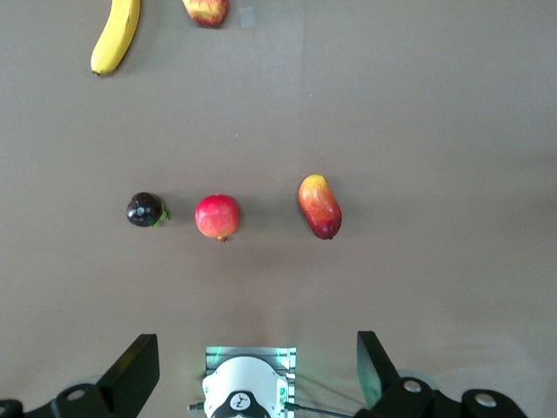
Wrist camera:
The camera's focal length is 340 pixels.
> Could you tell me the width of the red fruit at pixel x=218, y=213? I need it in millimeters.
75 mm
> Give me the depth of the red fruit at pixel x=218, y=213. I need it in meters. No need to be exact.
0.58 m
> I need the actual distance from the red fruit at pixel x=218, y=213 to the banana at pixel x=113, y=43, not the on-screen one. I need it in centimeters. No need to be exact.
31 cm
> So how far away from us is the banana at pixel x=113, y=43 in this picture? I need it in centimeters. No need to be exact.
53 cm
